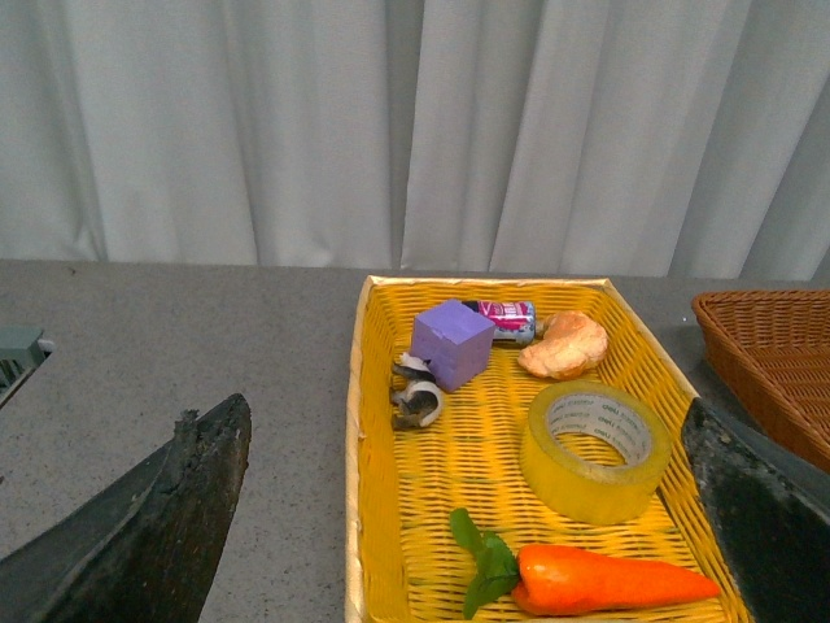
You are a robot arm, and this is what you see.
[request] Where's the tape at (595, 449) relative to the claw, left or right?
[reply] Right.
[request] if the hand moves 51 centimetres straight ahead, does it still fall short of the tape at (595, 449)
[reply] No.
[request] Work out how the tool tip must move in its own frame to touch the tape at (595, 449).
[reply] Right 15.0 centimetres, down 25.9 centimetres, forward 25.7 centimetres.
